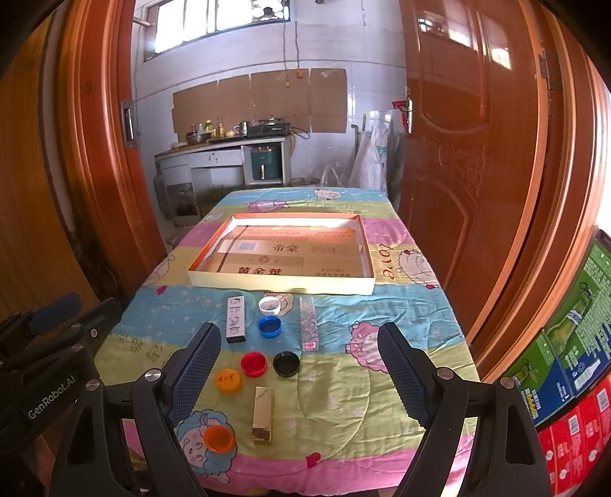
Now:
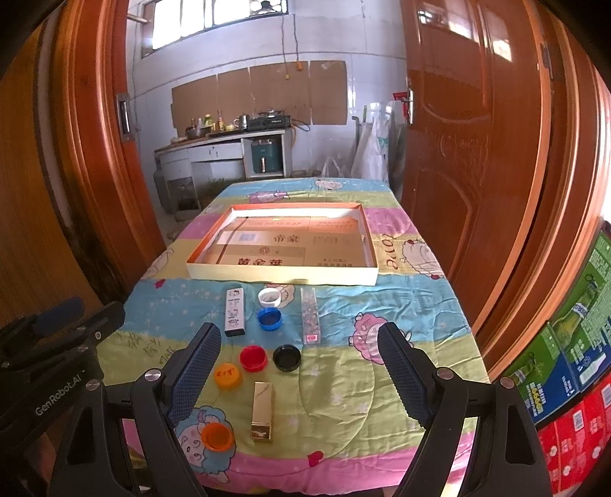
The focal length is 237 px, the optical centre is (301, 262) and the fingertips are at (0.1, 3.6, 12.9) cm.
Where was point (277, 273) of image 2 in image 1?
[276, 282]
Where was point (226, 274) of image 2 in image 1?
[227, 282]
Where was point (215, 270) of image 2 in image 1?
[216, 278]
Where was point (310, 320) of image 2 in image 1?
[308, 328]
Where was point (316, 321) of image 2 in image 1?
[314, 329]
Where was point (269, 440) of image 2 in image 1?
[268, 442]
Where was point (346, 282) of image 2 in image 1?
[344, 291]
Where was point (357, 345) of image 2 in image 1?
[354, 352]
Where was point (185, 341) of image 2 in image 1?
[186, 344]
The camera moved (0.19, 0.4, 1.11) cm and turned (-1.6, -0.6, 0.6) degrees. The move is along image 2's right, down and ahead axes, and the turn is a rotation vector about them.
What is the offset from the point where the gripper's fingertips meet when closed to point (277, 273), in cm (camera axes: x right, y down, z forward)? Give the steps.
Match in image 1: (276, 282)
Lens distortion: small
Corrected for the turn = (276, 282) rotated by (1.6, 0.6, -0.6) degrees = (279, 276)
Parallax in y = 276 - 273 = 3 px, too small to triangulate
Estimated depth ≈ 33.9 cm
Right of the camera = (x - centre x) * depth / focal length = (277 - 301) * 33.9 / 237 = -3.4 cm
Down from the camera = (y - centre y) * depth / focal length = (273 - 262) * 33.9 / 237 = 1.6 cm
From the fingertips = (right, down, depth) - fingertips = (-3.4, 1.6, 33.9) - (0.1, 3.6, 12.9) = (-3.5, -2.0, 21.0) cm
Would the fingertips close on that exact spot? no
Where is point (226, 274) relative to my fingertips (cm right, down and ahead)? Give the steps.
Match in image 1: (227, 282)
Lens distortion: small
Corrected for the turn = (227, 282) rotated by (1.6, 0.6, -0.6) degrees = (230, 276)
Parallax in x = 230 - 226 = 4 px, too small to triangulate
Estimated depth ≈ 35.1 cm
Right of the camera ≈ -11.5 cm
Down from the camera ≈ 1.9 cm
From the fingertips = (right, down, depth) - fingertips = (-11.5, 1.9, 35.1) - (0.1, 3.6, 12.9) = (-11.6, -1.7, 22.2) cm
Would the fingertips close on that exact spot? no
